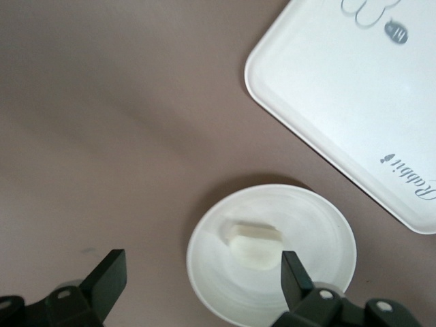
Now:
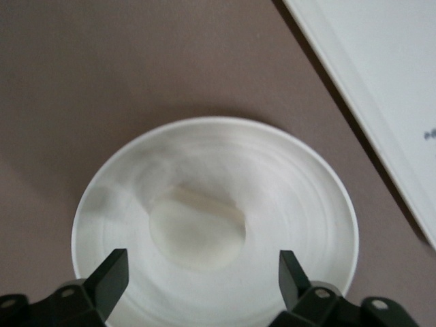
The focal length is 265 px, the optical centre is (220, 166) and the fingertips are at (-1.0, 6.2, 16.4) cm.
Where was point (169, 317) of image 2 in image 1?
[249, 302]
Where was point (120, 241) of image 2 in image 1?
[211, 262]
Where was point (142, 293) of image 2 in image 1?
[229, 290]
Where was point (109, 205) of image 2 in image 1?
[203, 244]
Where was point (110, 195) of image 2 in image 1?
[202, 238]
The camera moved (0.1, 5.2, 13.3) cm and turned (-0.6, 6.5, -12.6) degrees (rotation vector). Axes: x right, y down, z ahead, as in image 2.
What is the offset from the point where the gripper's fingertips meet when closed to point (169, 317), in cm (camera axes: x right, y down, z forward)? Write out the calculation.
In image 1: (249, 302)
Lens distortion: small
Without the rotation = (249, 302) rotated by (0.6, -6.5, 12.6) degrees = (189, 298)
Disparity in x = 189 - 169 = 20 px
Pixels from centre = 189 - 220 = -31 px
Depth = (focal length * move right - pixels from centre * move ahead) / disparity = (265 * 0.1 - (-31) * 13.3) / 20 = (26.5 - (-412.3)) / 20 = 438.8 / 20 = 21.9 cm
Right of the camera = (x - centre x) * depth / focal length = (169 - 220) * 21.9 / 265 = -4.2 cm
Down from the camera = (y - centre y) * depth / focal length = (317 - 166) * 21.9 / 265 = 12.5 cm
Offset = (right, down, depth) - fingertips = (-4.2, 12.5, 21.9) - (-1.0, 6.2, 16.4) = (-3.2, 6.3, 5.5) cm
Between the fingers? no
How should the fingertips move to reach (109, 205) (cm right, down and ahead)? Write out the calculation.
In image 1: (203, 244)
Lens distortion: small
Without the rotation = (203, 244) rotated by (0.6, -6.5, 12.6) degrees = (156, 233)
Disparity in x = 156 - 109 = 47 px
Pixels from centre = 156 - 220 = -64 px
Depth = (focal length * move right - pixels from centre * move ahead) / disparity = (265 * 0.1 - (-64) * 13.3) / 47 = (26.5 - (-851.2)) / 47 = 877.7 / 47 = 18.7 cm
Right of the camera = (x - centre x) * depth / focal length = (109 - 220) * 18.7 / 265 = -7.8 cm
Down from the camera = (y - centre y) * depth / focal length = (205 - 166) * 18.7 / 265 = 2.8 cm
Offset = (right, down, depth) - fingertips = (-7.8, 2.8, 18.7) - (-1.0, 6.2, 16.4) = (-6.8, -3.4, 2.3) cm
Between the fingers? no
